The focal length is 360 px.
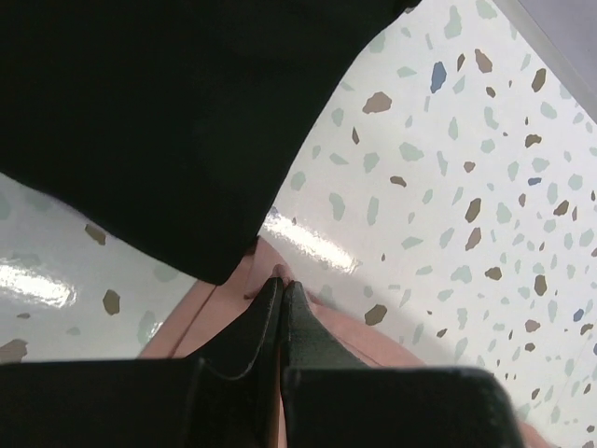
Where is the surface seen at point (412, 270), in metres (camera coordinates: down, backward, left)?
(0.032, -0.267, -0.079)

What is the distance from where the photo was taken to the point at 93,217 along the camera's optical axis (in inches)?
6.25

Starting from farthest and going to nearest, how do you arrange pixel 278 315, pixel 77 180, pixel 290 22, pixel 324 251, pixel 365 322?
pixel 365 322 > pixel 324 251 > pixel 290 22 > pixel 77 180 > pixel 278 315

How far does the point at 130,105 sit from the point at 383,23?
13.7cm

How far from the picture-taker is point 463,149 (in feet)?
0.883

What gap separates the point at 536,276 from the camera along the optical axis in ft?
1.051

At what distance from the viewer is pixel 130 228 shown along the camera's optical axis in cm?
16.4

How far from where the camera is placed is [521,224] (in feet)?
0.996

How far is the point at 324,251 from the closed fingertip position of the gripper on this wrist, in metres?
0.092

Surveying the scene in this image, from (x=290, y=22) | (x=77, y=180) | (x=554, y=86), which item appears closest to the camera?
(x=77, y=180)

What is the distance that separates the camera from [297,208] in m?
0.226

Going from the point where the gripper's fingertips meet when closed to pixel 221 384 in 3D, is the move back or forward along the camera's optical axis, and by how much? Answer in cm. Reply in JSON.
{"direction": "back", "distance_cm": 10.7}

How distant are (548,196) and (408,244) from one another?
5.93 inches

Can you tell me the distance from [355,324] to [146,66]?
196mm

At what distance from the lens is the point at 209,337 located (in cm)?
21.3

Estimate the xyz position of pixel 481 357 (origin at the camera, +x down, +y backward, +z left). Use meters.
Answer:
(0.111, -0.308, -0.151)

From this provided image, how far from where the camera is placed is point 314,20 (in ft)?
0.602

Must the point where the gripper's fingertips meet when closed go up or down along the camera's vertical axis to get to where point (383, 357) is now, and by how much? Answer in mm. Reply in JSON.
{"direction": "down", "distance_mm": 71}

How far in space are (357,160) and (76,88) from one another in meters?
0.157

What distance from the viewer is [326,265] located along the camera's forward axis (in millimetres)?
239

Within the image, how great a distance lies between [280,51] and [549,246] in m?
0.290

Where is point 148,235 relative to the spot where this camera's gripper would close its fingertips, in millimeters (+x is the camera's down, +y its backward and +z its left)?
(-20, -20, 64)

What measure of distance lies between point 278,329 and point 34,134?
0.432 feet

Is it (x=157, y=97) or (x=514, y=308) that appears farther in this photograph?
(x=514, y=308)

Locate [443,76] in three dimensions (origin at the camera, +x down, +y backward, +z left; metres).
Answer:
(-0.106, -0.253, -0.098)

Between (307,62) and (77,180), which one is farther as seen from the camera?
(307,62)

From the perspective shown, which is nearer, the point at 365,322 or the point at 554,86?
the point at 365,322
